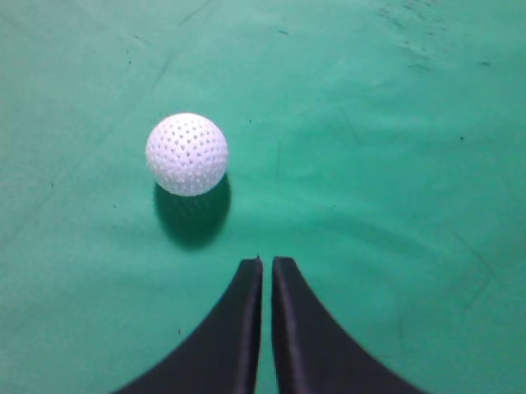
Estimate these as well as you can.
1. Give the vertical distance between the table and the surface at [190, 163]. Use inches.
1.5 inches
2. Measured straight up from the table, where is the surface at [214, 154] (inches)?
1.4 inches
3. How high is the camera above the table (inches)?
8.5 inches
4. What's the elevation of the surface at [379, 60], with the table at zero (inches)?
0.0 inches
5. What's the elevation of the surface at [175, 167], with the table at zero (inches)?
1.5 inches
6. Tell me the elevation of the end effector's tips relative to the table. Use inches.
3.7 inches
